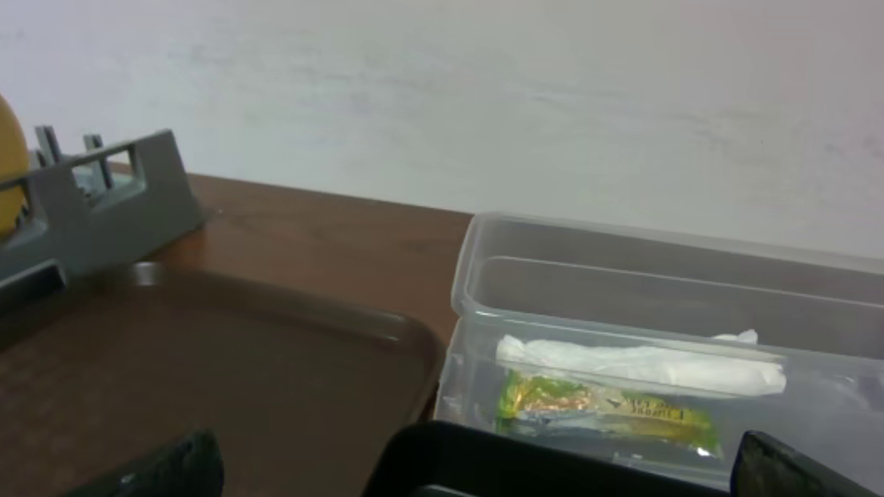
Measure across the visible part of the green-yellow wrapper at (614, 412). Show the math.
Physical size ≈ 13.3 cm
Opposite edges: (500, 400), (711, 424)
Apparent size = √((711 - 500)² + (424 - 400)²) = 212 px
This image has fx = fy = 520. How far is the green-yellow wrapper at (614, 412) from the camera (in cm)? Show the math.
Distance = focal length × physical size / apparent size = 520 × 13.3 / 212 = 32.6 cm
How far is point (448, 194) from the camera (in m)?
0.616
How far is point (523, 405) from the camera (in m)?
0.322
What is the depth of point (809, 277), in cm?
35.9
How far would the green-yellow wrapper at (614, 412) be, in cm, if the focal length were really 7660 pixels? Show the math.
Distance = focal length × physical size / apparent size = 7660 × 13.3 / 212 = 480.6 cm
